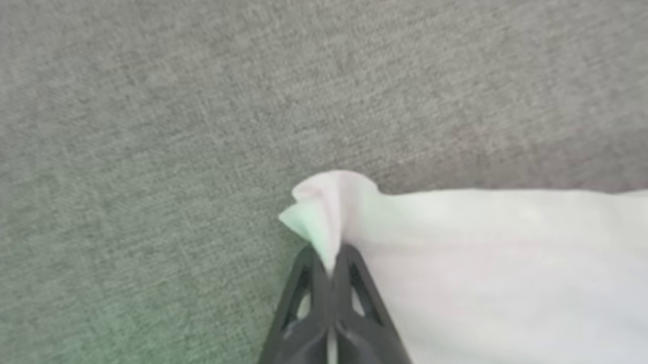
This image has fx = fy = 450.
[request] Distance of the spot at pixel (229, 311) from the lens? Measure in millimetres.
[reply] around 110mm
[request] At what distance from the camera does the spot at pixel (256, 204) appear? Measure in millimetres.
[reply] around 111mm
[request] How far apart are the spot at pixel (293, 195) and the spot at pixel (489, 156) in real space, point to point? Measure in millimetres.
[reply] around 52mm
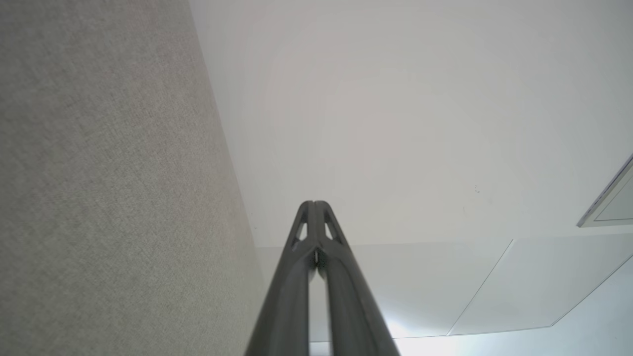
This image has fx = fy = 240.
[request] Distance of the spot at pixel (126, 85) from the lens? Measure in millimetres.
[reply] around 176mm
[request] At what distance from the camera does the spot at pixel (103, 302) appear? Measure in millimetres.
[reply] around 156mm
[request] How far apart are the spot at pixel (45, 150) and the spot at pixel (71, 114) in real space, point to point? Measure in millimetres.
[reply] around 26mm
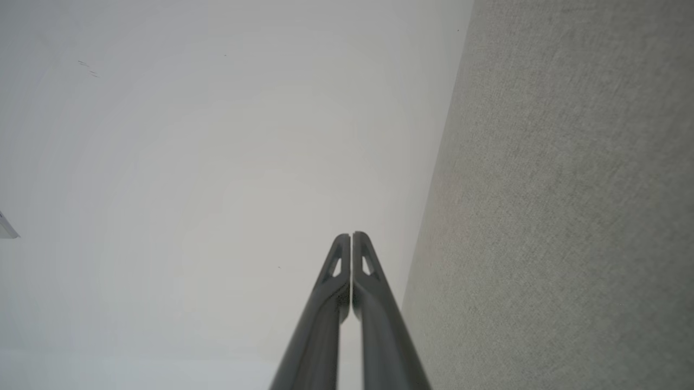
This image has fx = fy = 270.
[request] Distance of the tabletop seen at (570, 216) from the lens? Measure in millimetres.
[reply] around 149mm
[request] At what distance from the camera does the spot at pixel (446, 340) appear? Measure in millimetres.
[reply] around 318mm
[request] How far apart are the spot at pixel (594, 277) and the tabletop seen at (570, 216) in real space, point to point? Measure in millimetres.
[reply] around 34mm
